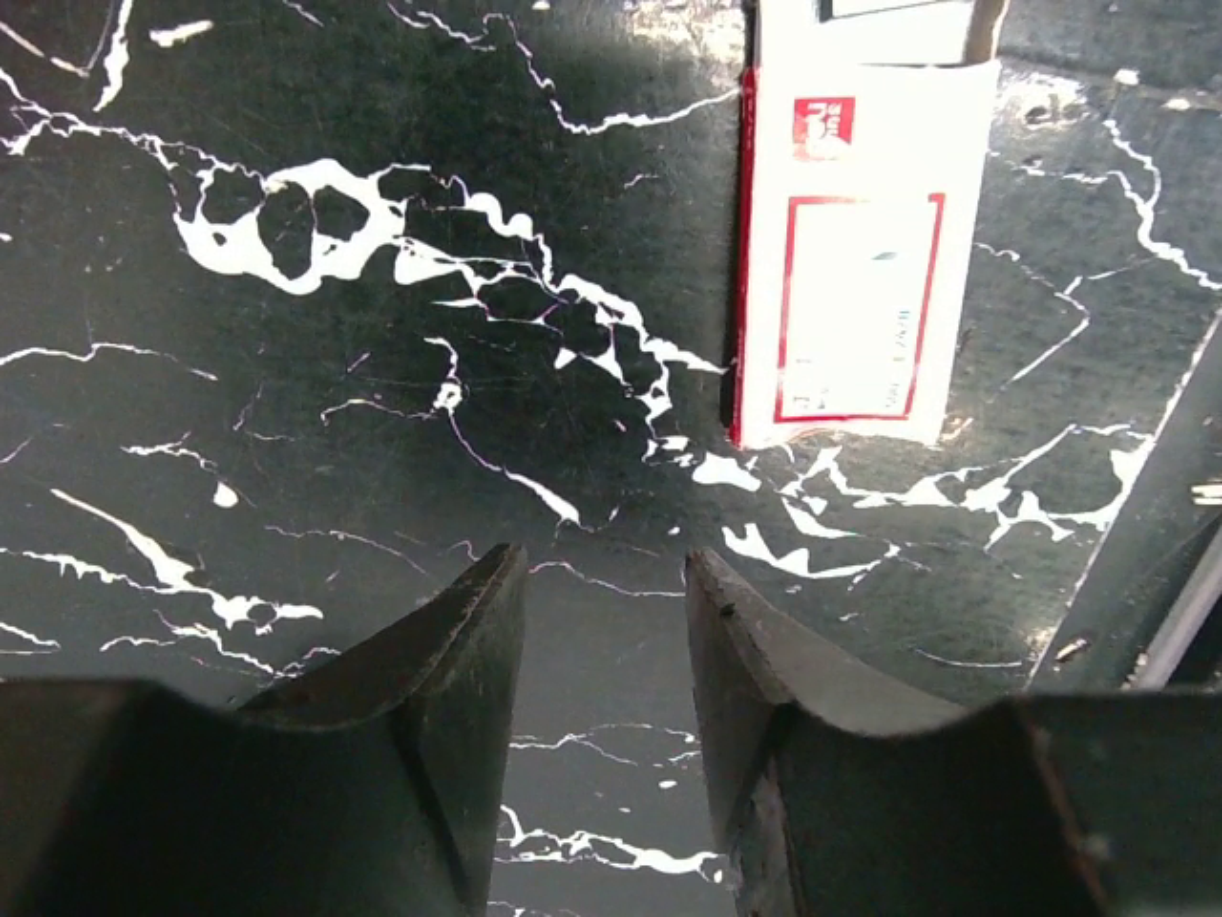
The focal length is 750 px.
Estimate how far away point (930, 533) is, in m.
0.167
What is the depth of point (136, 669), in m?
0.187
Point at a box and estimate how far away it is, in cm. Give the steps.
Location: (860, 249)
Edges: (738, 216), (974, 230)
Size in the image = √((974 - 738)² + (230 - 216)²) = 236 px
Actual size ≈ 4.1 cm
Depth = focal length × actual size / size in the image = 750 × 4.1 / 236 = 13.0 cm
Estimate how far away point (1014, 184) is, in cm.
13.5
